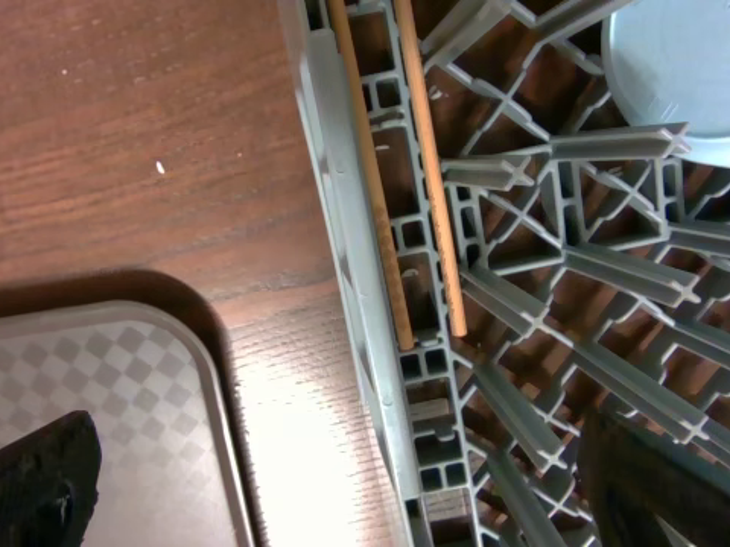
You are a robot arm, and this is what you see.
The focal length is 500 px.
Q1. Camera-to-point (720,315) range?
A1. Depth: 283 millimeters.

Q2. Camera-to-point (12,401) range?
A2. Depth: 256 millimeters.

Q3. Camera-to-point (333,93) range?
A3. Depth: 145 millimeters.

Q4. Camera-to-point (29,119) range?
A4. Depth: 231 millimeters.

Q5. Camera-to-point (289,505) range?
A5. Depth: 288 millimeters.

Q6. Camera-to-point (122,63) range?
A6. Depth: 230 millimeters.

